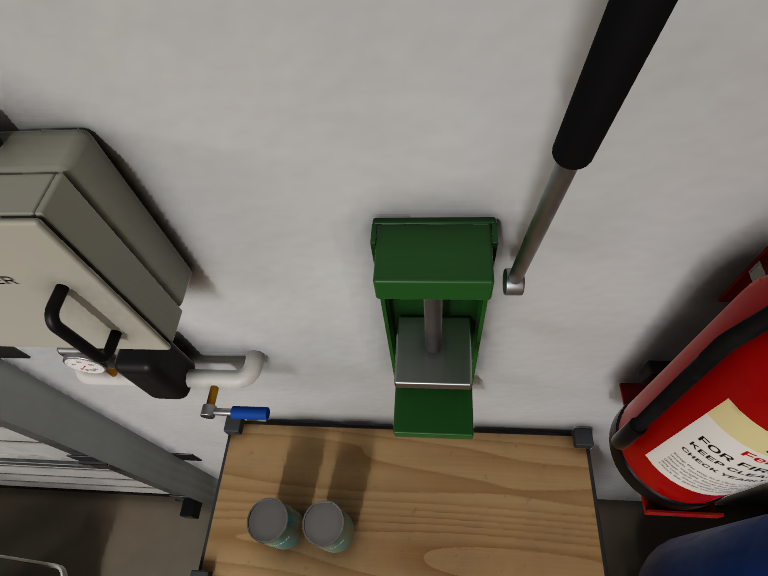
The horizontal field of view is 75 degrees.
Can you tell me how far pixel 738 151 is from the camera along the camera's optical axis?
364mm

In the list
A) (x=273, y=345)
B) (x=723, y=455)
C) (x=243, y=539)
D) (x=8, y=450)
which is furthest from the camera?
(x=8, y=450)

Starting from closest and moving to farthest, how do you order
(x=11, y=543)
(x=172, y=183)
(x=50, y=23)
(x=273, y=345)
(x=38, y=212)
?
1. (x=50, y=23)
2. (x=38, y=212)
3. (x=172, y=183)
4. (x=273, y=345)
5. (x=11, y=543)

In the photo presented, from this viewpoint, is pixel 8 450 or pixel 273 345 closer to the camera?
pixel 273 345

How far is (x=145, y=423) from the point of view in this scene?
110.3 centimetres

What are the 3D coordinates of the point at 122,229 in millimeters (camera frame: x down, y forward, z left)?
(-49, 420, 220)

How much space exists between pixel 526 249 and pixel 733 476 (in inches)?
14.18

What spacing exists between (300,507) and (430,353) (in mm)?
524

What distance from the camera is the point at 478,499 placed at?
89.1 cm

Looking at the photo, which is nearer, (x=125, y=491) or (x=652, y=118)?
(x=652, y=118)

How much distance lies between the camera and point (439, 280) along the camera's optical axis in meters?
0.410

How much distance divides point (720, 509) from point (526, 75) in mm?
1676

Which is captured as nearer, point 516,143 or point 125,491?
point 516,143

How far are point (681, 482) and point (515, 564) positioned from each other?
0.376m

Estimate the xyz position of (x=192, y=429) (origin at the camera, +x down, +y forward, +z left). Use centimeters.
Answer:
(31.8, 112.2, 43.0)

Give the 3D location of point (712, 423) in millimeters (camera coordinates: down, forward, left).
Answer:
(125, 463, -304)

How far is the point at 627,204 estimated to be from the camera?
418mm

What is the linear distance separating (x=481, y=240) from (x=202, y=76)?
247 mm

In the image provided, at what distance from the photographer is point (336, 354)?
0.719 meters

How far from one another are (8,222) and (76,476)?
1.392 metres

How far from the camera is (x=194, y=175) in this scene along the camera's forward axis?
1.379ft

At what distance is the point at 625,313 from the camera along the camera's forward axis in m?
0.570

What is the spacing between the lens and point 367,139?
1.232 feet
